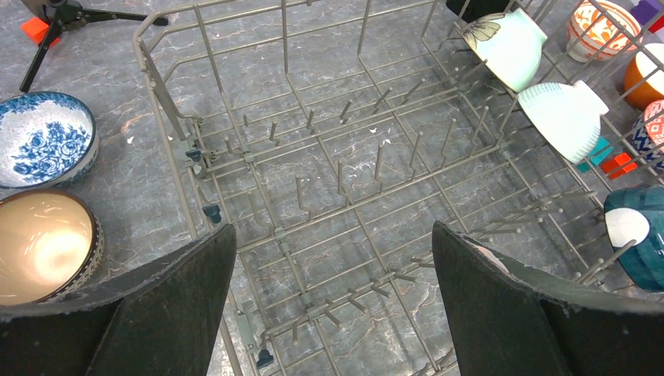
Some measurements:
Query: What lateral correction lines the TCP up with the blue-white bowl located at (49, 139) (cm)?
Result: 33.6 cm to the left
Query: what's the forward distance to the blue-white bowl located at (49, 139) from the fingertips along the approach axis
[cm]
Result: approx. 21.9 cm
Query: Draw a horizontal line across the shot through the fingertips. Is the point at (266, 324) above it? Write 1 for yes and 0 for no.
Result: 0
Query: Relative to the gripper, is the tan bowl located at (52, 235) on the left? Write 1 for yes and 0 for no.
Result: 1
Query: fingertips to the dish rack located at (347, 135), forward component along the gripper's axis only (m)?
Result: approx. 0.270 m
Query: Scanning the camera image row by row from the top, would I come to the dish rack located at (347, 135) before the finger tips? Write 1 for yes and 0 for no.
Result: 1
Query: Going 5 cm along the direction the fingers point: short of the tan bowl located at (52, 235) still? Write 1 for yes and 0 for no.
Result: 1
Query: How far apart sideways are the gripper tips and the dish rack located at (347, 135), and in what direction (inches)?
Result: 0.7 in to the right
